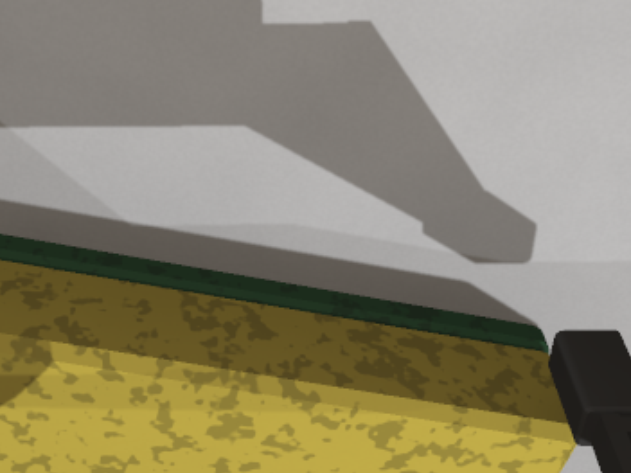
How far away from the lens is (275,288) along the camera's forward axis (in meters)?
0.160

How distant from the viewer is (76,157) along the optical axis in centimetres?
14.7

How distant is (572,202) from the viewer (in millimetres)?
156

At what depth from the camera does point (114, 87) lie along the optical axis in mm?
140

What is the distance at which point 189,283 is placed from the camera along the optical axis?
0.156 m

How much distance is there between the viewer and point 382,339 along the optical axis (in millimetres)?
156

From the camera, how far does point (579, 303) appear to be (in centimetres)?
16.9

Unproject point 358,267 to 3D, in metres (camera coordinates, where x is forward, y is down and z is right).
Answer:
(0.162, 0.005, 0.007)

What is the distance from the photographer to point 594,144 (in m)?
0.150
